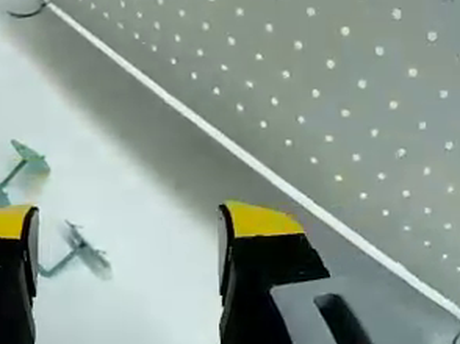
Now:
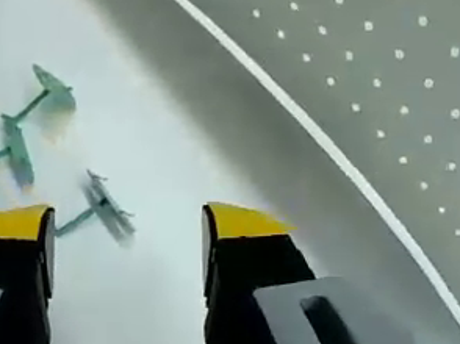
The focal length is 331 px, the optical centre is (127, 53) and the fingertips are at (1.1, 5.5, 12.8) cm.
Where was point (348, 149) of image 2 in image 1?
[311, 193]
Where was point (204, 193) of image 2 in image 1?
[176, 239]
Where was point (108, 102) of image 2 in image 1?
[79, 166]
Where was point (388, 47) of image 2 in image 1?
[351, 79]
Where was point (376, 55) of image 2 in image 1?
[341, 88]
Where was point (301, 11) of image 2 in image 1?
[263, 60]
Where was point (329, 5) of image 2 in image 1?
[289, 50]
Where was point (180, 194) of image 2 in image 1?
[153, 238]
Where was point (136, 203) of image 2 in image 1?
[110, 245]
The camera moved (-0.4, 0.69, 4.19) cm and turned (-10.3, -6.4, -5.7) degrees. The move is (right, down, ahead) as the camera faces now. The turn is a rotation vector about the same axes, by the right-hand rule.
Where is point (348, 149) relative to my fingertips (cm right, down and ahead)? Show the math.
Same point in image 1: (311, 193)
Lens distortion: too large to triangulate
Estimated depth ~ 19.3 cm
Right of the camera ~ 15.9 cm
Down from the camera ~ 6.9 cm
From the fingertips = (right, down, depth) - fingertips = (15.9, 6.9, 19.3) - (1.1, 5.5, 12.8) = (14.8, 1.4, 6.5) cm
Between the fingers? no
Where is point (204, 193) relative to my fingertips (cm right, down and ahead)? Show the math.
Same point in image 1: (176, 239)
Lens distortion: too large to triangulate
Estimated depth ~ 18.9 cm
Right of the camera ~ 4.8 cm
Down from the camera ~ 8.7 cm
From the fingertips = (right, down, depth) - fingertips = (4.8, 8.7, 18.9) - (1.1, 5.5, 12.8) = (3.7, 3.2, 6.1) cm
Between the fingers? no
